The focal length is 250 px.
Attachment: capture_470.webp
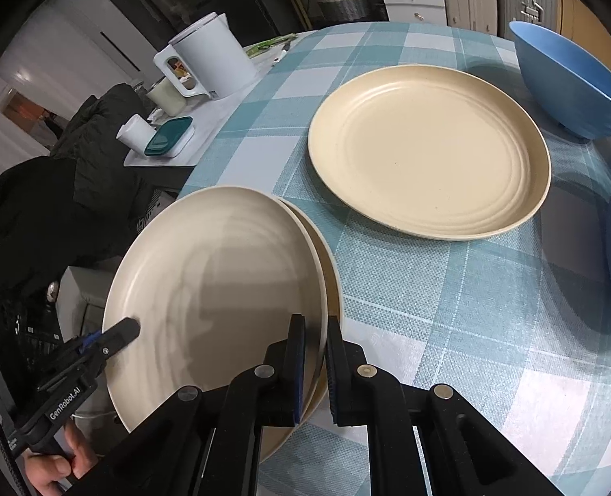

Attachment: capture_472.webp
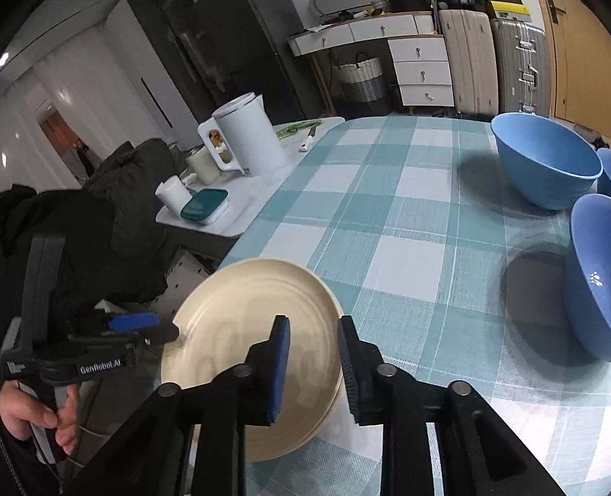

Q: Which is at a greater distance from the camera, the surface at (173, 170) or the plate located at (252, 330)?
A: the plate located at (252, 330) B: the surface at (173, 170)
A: B: the surface at (173, 170)
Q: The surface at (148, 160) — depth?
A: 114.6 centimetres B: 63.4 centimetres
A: A: 114.6 centimetres
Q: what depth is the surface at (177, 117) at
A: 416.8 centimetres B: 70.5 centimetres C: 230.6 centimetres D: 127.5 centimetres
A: C: 230.6 centimetres
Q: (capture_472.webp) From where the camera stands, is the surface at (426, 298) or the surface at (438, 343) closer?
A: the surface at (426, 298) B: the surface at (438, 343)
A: B: the surface at (438, 343)
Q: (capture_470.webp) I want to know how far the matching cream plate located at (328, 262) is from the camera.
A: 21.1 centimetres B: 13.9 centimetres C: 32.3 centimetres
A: B: 13.9 centimetres
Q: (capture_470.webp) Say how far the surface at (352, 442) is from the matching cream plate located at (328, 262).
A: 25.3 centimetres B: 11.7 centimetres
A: B: 11.7 centimetres
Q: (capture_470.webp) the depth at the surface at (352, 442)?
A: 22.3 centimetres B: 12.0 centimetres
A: B: 12.0 centimetres
